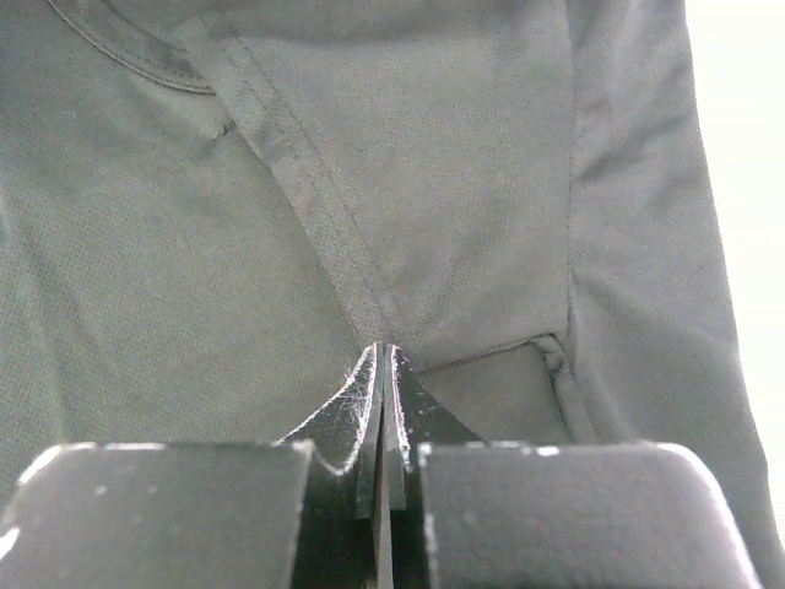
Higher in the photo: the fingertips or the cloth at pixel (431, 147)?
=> the cloth at pixel (431, 147)
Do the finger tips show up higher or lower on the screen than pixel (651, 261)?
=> lower
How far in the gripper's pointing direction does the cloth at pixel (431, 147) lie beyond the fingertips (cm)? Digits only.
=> 7.9
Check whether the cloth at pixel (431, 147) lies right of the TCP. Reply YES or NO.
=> YES
